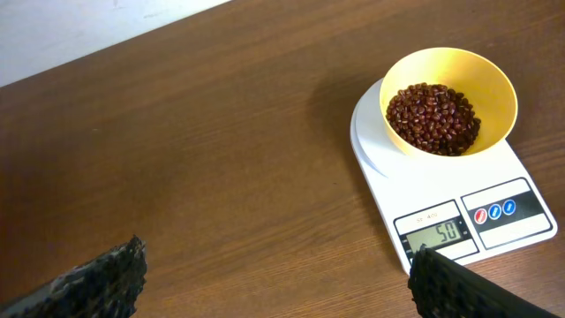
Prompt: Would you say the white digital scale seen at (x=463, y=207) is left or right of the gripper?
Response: right

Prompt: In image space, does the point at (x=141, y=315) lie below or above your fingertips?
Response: Below.

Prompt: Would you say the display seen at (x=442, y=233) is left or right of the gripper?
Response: right

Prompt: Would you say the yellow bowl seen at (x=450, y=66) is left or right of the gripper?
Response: right

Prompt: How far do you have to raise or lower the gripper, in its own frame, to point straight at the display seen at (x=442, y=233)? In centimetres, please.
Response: 12.3 down

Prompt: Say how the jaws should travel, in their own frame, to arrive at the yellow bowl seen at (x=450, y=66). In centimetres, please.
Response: 17.5 to the right, 2.9 up, 23.9 forward

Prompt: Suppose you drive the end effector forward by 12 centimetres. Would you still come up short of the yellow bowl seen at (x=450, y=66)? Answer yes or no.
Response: Yes.

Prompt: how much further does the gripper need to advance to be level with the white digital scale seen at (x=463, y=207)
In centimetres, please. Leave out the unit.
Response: 17.1

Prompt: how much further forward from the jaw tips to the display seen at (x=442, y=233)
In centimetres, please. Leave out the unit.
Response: 15.7

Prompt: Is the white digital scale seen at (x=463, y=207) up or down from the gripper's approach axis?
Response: down

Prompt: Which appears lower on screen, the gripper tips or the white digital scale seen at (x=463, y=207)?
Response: The gripper tips.

